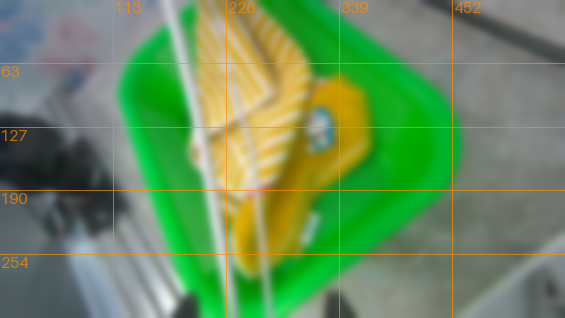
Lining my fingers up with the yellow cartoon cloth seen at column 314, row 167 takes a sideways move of 50 mm to the right.
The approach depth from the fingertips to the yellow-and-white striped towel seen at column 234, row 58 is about 249 mm.
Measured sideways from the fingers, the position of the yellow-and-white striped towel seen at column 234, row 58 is 41 mm to the left.
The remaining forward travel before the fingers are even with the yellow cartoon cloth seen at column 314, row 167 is 199 mm.
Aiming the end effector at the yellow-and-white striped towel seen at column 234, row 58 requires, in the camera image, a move up.
